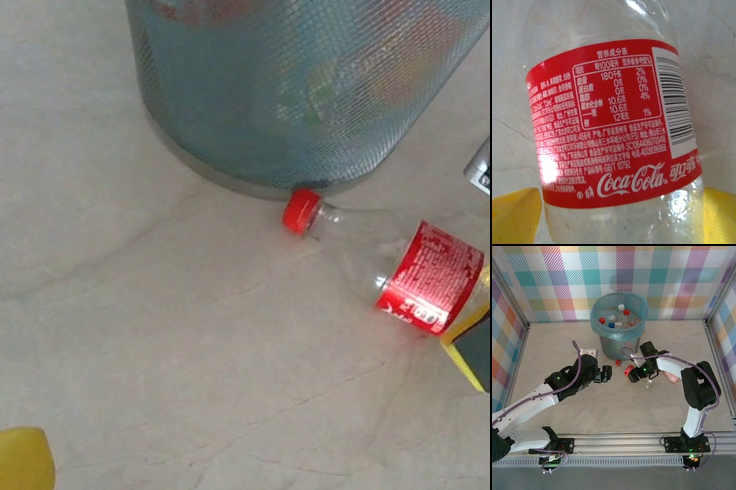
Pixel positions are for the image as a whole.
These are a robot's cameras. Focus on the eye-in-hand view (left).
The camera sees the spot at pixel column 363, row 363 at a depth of 32.3 centimetres.
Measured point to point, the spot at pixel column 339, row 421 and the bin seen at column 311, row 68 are 20.5 centimetres apart.
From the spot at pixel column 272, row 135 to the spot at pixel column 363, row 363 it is 15.5 centimetres.
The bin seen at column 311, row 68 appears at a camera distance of 24.5 centimetres.
